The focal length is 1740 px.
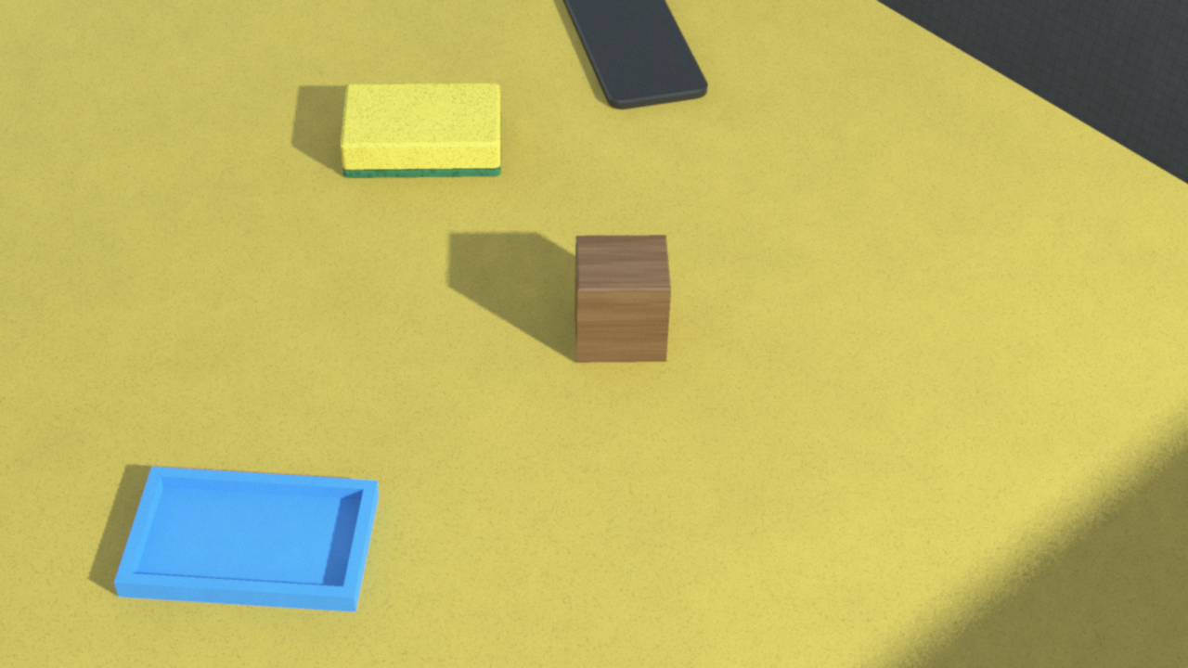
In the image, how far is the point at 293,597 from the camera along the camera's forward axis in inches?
33.39

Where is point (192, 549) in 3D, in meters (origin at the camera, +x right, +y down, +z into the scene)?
(-0.202, 0.109, 0.875)

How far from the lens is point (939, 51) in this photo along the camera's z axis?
3.929ft

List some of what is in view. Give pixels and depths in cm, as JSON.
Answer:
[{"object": "tray", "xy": [250, 539], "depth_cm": 88.1}, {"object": "sponge", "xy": [421, 131], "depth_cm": 108.1}]

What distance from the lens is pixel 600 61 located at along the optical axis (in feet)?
3.832

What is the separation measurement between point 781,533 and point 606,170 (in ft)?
1.000

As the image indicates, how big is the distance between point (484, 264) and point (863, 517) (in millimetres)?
280

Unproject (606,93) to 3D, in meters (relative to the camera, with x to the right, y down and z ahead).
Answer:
(0.008, -0.159, 1.146)

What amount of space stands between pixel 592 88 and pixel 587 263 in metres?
0.243

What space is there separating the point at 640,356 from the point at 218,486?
24.2 centimetres

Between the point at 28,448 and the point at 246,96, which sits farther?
the point at 246,96

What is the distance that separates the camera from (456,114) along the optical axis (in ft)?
3.587

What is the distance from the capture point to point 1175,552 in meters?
0.890

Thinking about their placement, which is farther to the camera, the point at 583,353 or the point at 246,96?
the point at 246,96

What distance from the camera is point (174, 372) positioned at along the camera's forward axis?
967mm

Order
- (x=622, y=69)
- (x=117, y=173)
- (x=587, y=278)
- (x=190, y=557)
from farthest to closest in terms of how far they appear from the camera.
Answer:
(x=622, y=69)
(x=117, y=173)
(x=587, y=278)
(x=190, y=557)

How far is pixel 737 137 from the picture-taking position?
3.693ft

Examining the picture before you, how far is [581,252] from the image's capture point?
3.144 feet
